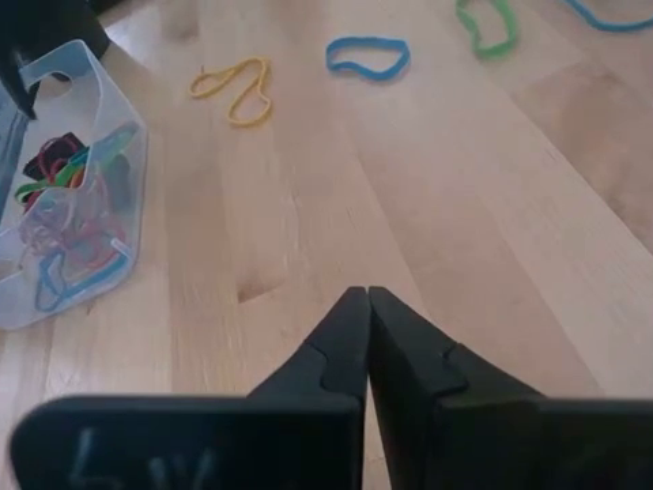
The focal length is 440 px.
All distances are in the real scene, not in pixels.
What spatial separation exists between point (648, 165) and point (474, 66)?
122 millimetres

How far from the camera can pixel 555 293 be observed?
19.0cm

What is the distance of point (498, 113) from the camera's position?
25.5 centimetres

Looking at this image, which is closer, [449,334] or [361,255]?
[449,334]

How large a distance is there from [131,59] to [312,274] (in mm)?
393

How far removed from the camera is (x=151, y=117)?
1.312 ft

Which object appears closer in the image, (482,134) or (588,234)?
(588,234)

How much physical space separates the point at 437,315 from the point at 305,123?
0.572 feet

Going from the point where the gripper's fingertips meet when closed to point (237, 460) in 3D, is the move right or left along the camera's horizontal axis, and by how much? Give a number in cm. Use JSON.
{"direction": "left", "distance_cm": 1.6}

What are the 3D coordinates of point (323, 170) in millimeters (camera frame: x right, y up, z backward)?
(-2, 47, -282)

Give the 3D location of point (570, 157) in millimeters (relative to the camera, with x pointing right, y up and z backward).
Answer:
(123, 44, -222)

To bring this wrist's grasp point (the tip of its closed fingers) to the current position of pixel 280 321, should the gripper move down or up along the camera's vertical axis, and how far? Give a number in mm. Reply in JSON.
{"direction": "down", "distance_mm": 22}

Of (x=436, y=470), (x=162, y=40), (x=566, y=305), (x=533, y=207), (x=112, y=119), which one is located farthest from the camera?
(x=162, y=40)

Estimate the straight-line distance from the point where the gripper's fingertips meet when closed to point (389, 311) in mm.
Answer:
16

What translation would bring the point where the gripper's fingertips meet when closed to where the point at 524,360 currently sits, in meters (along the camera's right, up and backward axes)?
(0.072, -0.029, -0.072)

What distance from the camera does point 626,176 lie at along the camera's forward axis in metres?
0.21

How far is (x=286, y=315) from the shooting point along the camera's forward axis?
23.5 centimetres

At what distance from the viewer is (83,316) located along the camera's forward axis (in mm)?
293

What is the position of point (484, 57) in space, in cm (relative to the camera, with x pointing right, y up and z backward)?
(10.2, 12.0, -28.3)

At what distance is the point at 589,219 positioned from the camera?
0.20m

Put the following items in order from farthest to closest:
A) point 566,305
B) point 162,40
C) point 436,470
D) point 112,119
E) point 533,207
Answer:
1. point 162,40
2. point 112,119
3. point 533,207
4. point 566,305
5. point 436,470

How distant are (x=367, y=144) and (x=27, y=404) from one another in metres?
0.27

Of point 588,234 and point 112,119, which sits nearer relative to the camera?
point 588,234

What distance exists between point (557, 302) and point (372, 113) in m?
0.17

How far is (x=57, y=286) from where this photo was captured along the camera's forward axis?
27.6 cm

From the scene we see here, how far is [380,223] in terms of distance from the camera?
24.3cm

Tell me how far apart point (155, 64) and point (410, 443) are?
1.577ft
